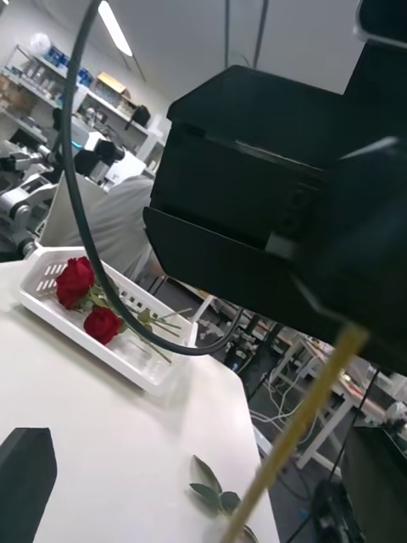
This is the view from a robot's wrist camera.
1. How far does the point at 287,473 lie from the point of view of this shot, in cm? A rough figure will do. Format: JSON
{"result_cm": 239}
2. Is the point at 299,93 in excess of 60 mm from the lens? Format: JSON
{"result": true}
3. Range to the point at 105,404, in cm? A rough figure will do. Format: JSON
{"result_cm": 55}
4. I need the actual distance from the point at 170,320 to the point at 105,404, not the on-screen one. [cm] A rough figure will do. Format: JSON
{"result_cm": 34}
